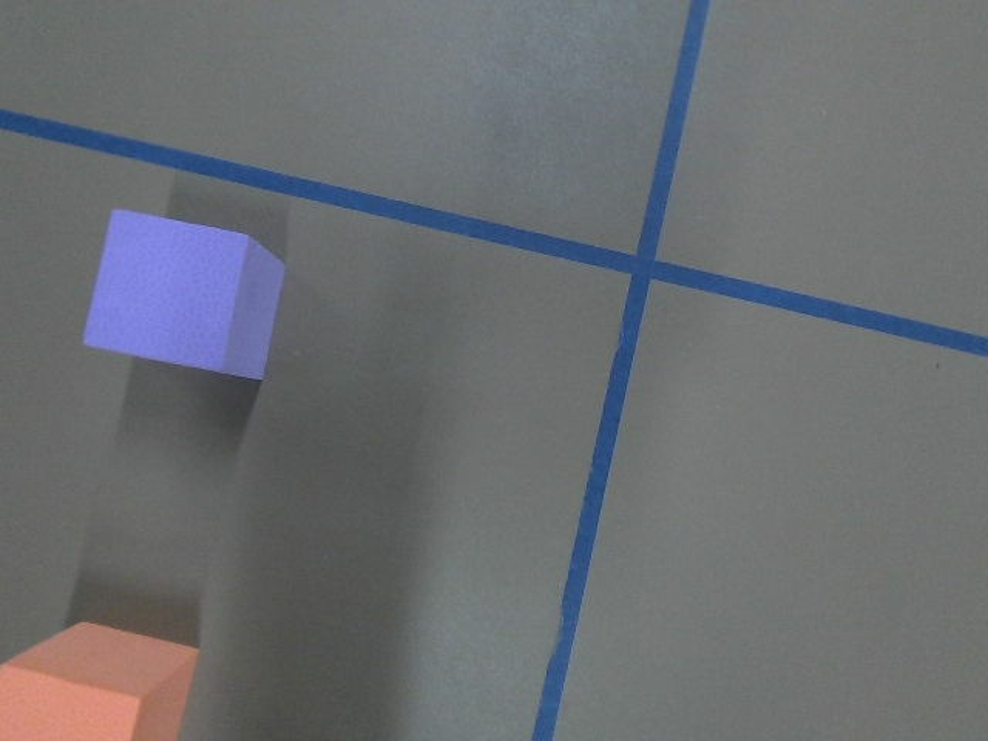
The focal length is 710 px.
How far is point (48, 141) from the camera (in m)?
0.37
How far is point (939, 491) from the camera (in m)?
0.37
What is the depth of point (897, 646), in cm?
36.6
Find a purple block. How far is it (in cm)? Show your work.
Pixel: (187, 294)
Endpoints: (99, 276), (275, 311)
Size in pixels = √((275 - 99)² + (311 - 276)²) = 179 px
Real size ≈ 7.9 cm
Depth = focal length · real size / size in pixels = 710 · 7.9 / 179 = 31.3 cm
